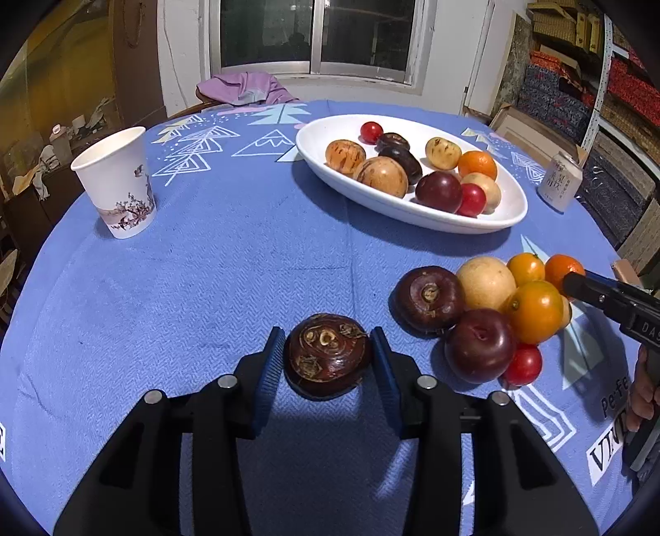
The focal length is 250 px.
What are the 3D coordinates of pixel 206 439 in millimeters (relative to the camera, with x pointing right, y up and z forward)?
(-32, -44, 51)

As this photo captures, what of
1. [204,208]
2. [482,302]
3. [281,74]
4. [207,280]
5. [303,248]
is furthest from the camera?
[281,74]

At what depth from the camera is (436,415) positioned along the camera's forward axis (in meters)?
0.06

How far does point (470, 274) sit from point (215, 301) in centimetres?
15.6

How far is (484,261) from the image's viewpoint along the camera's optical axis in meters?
0.14

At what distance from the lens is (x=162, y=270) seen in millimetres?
153

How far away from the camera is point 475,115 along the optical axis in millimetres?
1120

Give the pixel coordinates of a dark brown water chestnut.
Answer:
(327, 356)

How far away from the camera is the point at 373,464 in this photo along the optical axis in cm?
9.1

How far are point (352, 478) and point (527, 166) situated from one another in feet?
1.93

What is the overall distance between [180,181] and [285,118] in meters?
0.22

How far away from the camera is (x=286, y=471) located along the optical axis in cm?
8.6

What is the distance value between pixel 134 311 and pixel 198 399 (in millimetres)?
106

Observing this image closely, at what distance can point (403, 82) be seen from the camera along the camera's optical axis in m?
1.11

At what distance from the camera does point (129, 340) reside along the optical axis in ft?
0.38

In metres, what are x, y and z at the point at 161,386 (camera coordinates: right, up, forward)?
(-0.087, -0.061, 0.103)

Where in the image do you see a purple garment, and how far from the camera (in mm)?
(247, 88), 771 mm

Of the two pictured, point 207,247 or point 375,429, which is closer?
point 375,429

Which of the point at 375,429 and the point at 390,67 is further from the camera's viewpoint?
the point at 390,67
